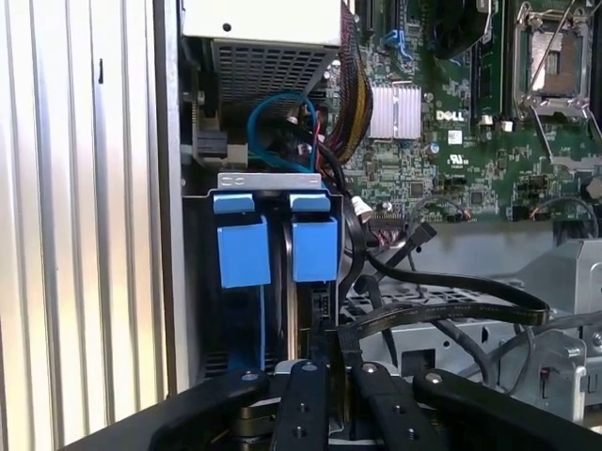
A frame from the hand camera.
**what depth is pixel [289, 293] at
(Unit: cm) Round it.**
17

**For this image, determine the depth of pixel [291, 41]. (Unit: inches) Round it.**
6

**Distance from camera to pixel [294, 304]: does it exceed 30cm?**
no

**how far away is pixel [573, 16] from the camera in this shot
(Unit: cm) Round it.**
33

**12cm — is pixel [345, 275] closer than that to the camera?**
no

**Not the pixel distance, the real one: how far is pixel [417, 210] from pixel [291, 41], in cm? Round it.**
21

